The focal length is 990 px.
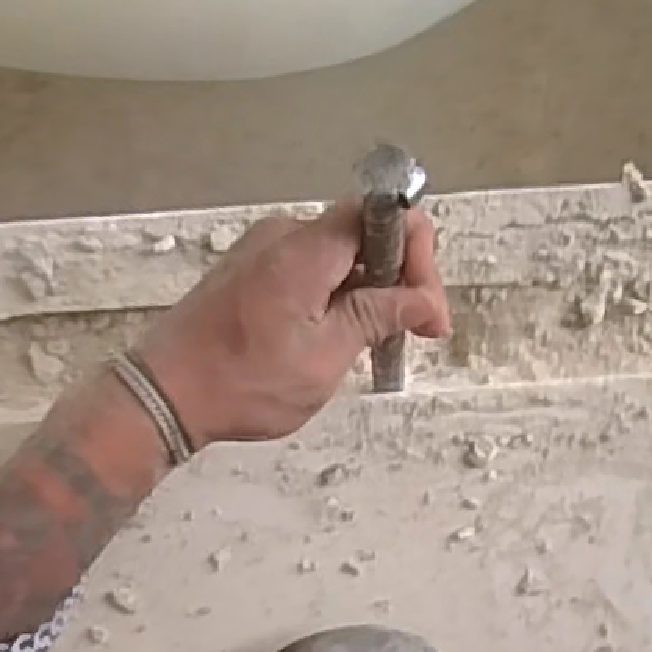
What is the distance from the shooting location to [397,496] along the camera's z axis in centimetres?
50.8

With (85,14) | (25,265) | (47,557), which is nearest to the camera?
(47,557)

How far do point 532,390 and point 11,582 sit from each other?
269 millimetres

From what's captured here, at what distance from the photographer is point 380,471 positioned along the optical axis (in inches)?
19.96

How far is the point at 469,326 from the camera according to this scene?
1.824ft

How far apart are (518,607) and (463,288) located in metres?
0.170

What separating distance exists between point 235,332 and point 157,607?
0.191 m

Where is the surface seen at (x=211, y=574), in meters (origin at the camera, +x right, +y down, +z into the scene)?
(-0.056, 0.123, 0.507)

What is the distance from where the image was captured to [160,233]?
542 mm

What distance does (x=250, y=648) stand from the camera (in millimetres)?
510

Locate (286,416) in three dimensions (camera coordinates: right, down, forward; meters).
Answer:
(-0.015, 0.035, 0.395)

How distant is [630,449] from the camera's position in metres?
0.509

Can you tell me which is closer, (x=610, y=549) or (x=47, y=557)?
(x=47, y=557)

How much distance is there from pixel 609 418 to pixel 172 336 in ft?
0.789

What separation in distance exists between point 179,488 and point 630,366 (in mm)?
246

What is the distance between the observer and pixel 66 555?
0.374m

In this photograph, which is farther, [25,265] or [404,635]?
[25,265]

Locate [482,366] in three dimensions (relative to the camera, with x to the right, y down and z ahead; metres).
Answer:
(0.086, 0.022, 0.541)

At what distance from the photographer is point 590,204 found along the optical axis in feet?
1.776

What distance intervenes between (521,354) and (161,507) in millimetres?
205

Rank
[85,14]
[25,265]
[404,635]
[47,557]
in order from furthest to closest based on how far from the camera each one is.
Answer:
[85,14]
[25,265]
[404,635]
[47,557]

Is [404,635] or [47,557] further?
[404,635]

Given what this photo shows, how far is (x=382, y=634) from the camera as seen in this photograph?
478 mm
